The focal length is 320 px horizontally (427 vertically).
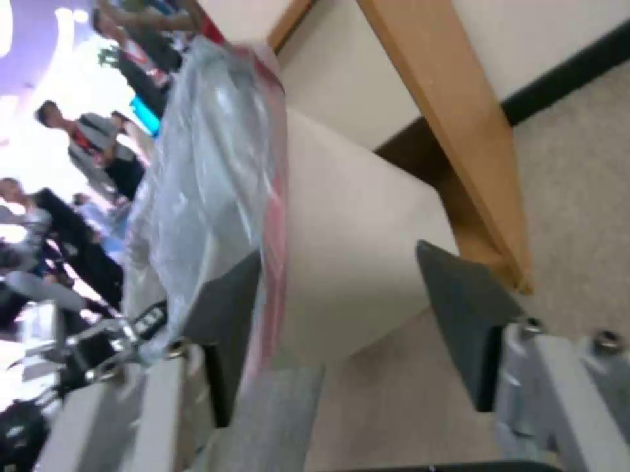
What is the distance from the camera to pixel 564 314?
0.435 meters

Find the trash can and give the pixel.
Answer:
(354,249)

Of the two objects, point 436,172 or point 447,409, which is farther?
point 436,172

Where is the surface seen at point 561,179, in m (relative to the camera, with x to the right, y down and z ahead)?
(0.419, -0.074, 0.542)

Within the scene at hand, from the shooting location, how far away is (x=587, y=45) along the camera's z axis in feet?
1.938

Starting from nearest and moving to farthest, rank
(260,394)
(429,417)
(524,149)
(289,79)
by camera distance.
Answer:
(289,79) → (429,417) → (524,149) → (260,394)

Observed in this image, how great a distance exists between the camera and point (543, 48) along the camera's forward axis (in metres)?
0.610

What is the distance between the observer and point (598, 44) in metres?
0.578

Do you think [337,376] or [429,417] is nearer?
[429,417]

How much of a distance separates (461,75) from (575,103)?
287 mm

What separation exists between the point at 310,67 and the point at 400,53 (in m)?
0.106

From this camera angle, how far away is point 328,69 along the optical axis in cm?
38.0

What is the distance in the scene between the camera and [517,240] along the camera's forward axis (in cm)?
48.4

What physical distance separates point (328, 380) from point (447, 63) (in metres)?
0.516

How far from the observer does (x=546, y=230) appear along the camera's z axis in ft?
1.682

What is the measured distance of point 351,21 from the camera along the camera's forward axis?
0.342 m

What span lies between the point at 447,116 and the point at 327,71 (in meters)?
0.156

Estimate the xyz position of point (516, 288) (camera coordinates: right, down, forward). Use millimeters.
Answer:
(306, 58, 485)
